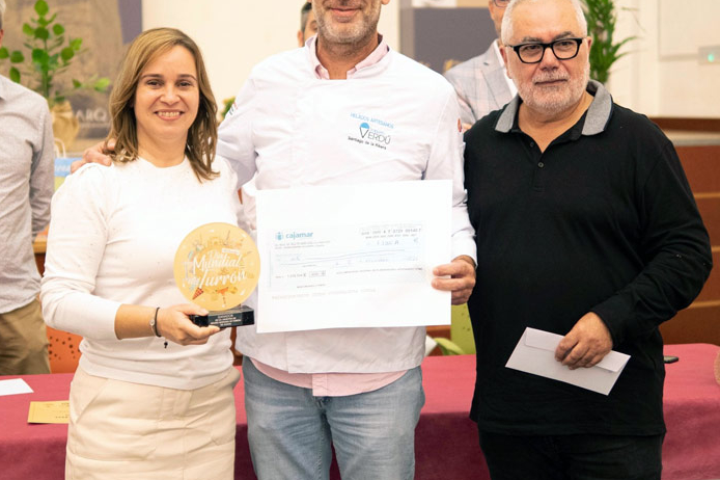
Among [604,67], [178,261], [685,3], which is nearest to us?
[178,261]

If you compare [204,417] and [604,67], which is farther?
[604,67]

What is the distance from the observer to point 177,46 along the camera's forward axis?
1.91 meters

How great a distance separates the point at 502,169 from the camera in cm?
202

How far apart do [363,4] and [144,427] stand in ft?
3.32

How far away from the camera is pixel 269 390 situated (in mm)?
1991

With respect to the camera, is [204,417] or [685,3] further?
[685,3]

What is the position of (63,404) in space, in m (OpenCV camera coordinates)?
(-0.76, 0.42, 2.33)

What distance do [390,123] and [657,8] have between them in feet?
18.6

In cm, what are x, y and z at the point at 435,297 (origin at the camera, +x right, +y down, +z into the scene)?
(16, 12, 196)

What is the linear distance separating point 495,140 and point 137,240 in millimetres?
834

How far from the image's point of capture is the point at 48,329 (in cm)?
353

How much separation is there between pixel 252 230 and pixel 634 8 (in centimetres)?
567

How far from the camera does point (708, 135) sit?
5.56 m

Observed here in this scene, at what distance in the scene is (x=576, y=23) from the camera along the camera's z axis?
6.47 ft

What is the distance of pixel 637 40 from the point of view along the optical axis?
7076 millimetres

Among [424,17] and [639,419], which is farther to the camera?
[424,17]

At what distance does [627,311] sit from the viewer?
1.87m

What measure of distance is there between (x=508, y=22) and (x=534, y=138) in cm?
26

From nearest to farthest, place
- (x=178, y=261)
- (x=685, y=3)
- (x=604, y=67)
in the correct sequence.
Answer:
(x=178, y=261) → (x=604, y=67) → (x=685, y=3)

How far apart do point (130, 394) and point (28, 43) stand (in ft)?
14.3

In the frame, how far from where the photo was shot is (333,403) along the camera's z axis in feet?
6.51

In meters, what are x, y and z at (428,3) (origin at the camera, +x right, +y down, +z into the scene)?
(0.50, -1.71, 6.54)
